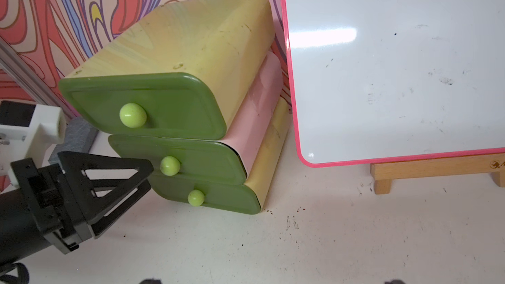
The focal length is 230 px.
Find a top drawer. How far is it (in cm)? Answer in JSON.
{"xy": [179, 68], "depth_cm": 20.5}
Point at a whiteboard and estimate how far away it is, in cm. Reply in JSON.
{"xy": [447, 57], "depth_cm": 27.0}
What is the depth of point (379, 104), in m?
0.297
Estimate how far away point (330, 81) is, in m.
0.296
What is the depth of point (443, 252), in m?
0.278
